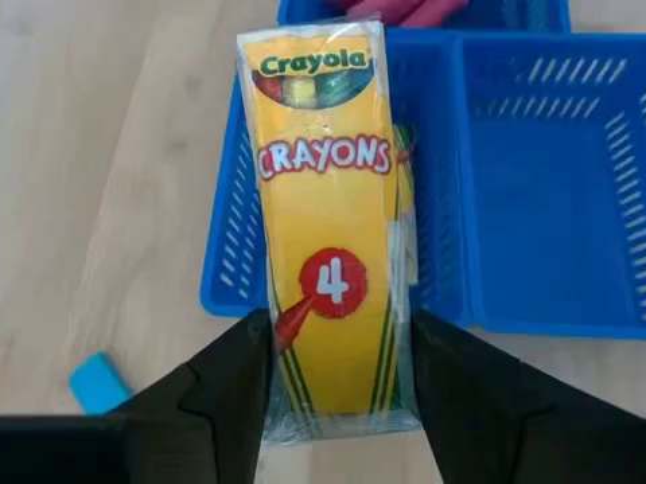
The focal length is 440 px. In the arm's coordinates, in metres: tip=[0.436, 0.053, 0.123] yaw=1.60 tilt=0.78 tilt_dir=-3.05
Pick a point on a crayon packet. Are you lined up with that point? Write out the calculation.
Crayon packet: at (326, 230)
Spot straight below the gripper: (334, 322)
Gap right in the image ≈ -0.002 m
Gap up in the image ≈ 0.013 m
Image right, in the arm's axes = (cos(yaw), sin(yaw)) = (cos(1.60), sin(1.60)) = (-0.029, 1.000)
Image up, in the arm's axes = (-sin(yaw), cos(yaw)) = (-1.000, -0.029)
Move = gap right × image right + gap up × image up = -0.002 × (-0.029, 1.000) + 0.013 × (-1.000, -0.029) = (-0.013, -0.002) m
Target = tip + move = (0.436, 0.053) + (-0.013, -0.002) = (0.423, 0.051) m
Length of the move = √((-0.013)² + (-0.002)²) = 0.013 m
Lined up (within 0.02 m)? 0.013 < 0.02, so yes
